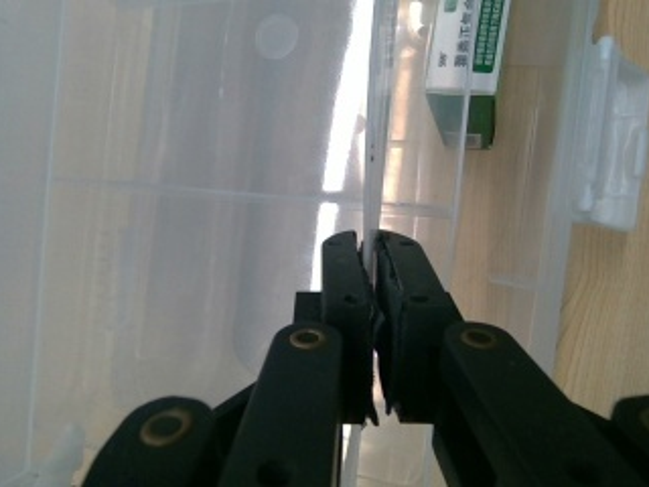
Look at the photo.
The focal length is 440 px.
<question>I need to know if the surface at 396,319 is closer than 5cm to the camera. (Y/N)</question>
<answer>N</answer>
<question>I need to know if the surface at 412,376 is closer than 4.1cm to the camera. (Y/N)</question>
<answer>N</answer>
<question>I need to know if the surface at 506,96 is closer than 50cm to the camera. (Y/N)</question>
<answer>Y</answer>
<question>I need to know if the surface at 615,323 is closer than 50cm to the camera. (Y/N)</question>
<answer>Y</answer>
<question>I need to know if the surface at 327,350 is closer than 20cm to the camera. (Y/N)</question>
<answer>Y</answer>
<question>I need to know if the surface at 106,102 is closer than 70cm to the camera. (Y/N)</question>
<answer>Y</answer>
